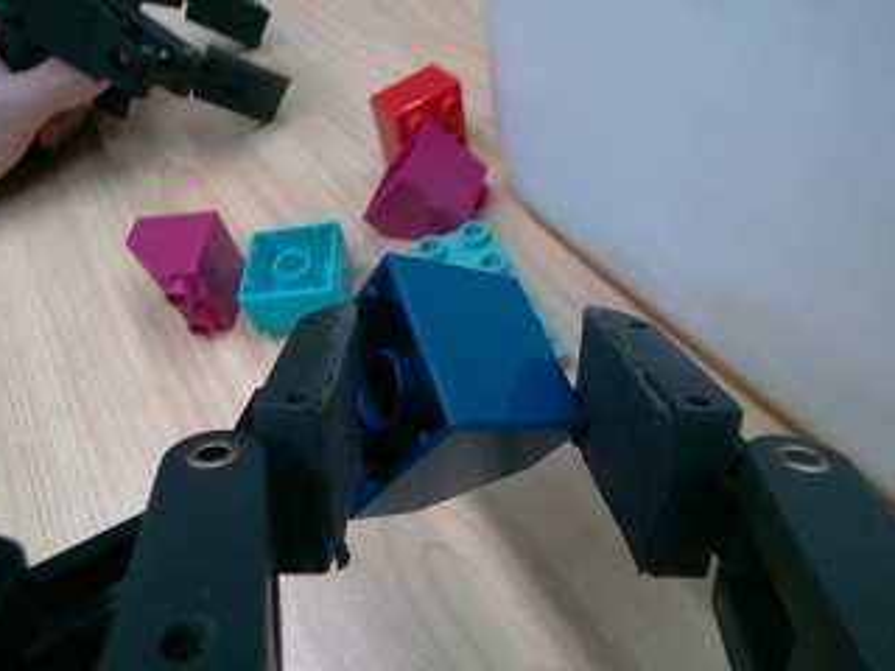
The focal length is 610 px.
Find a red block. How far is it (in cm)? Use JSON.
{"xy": [418, 104], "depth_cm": 22.9}
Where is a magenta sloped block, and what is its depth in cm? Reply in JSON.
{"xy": [429, 185], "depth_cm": 21.0}
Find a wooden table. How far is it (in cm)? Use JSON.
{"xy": [9, 406], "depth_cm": 21.6}
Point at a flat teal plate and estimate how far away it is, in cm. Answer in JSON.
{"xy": [476, 253], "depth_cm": 20.7}
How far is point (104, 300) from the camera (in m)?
0.241
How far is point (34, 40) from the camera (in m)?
0.241
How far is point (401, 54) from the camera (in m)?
0.313
